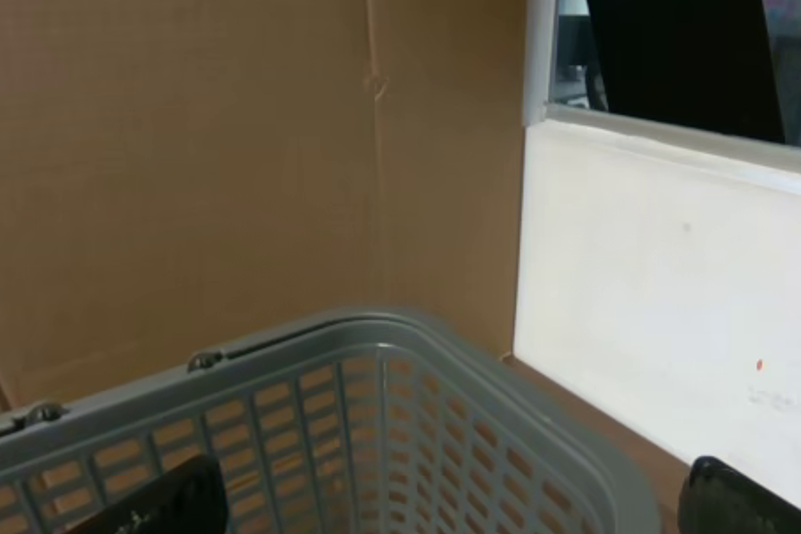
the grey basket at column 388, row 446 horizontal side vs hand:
Left
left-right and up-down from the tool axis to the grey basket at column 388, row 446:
5.3 cm left / 27.2 cm down
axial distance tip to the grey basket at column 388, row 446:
31.4 cm
